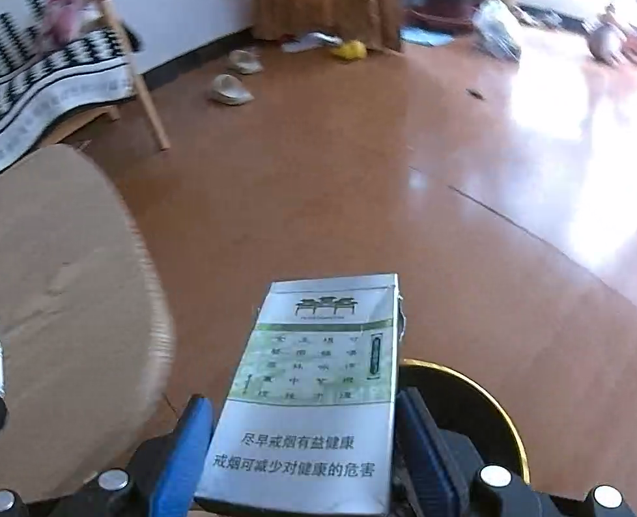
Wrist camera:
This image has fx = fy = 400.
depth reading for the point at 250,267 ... 84 centimetres
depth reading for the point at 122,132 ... 147 centimetres
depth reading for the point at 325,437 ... 10 centimetres
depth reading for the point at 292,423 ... 11 centimetres
